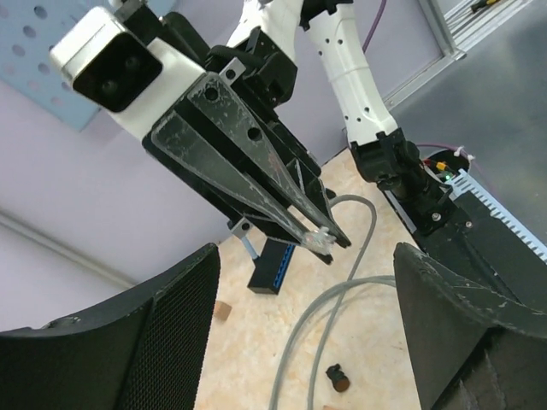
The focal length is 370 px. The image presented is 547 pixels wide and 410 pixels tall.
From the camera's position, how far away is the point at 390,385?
0.474m

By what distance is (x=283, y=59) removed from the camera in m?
0.343

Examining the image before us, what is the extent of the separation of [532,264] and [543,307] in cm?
5.9

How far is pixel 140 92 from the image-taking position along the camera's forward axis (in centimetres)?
21.2

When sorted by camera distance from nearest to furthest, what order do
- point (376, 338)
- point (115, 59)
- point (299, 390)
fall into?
1. point (115, 59)
2. point (376, 338)
3. point (299, 390)

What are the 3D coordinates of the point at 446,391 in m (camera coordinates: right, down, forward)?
(0.044, 0.048, 0.091)

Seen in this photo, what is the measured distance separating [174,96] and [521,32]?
780mm

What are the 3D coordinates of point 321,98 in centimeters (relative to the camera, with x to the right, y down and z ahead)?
(11.3, -24.7, 85.1)

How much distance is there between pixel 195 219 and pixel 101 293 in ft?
1.039

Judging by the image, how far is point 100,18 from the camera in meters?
0.190

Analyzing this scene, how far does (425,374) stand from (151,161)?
85.3cm

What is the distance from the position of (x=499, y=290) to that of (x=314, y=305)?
0.298 metres

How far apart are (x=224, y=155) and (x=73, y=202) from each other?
822mm

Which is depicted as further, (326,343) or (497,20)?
(497,20)

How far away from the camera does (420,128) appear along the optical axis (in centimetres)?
72.3

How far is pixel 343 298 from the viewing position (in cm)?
60.8

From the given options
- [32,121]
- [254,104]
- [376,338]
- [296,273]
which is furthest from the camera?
[32,121]

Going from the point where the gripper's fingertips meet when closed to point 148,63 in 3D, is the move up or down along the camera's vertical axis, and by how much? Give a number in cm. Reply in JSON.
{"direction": "up", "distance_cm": 9.5}

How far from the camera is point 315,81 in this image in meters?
0.825

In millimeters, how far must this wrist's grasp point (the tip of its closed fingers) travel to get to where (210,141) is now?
102

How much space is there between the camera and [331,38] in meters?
0.500

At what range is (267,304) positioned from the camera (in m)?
0.722

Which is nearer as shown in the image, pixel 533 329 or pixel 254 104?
pixel 533 329

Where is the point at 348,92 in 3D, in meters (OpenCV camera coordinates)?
(0.107, -0.160, 0.520)

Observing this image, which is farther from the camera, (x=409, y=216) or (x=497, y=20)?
(x=497, y=20)

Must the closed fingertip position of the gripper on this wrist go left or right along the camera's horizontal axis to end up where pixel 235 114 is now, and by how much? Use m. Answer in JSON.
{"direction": "left", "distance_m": 0.035}

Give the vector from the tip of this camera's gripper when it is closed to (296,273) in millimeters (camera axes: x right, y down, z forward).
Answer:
(32, 115, 571)
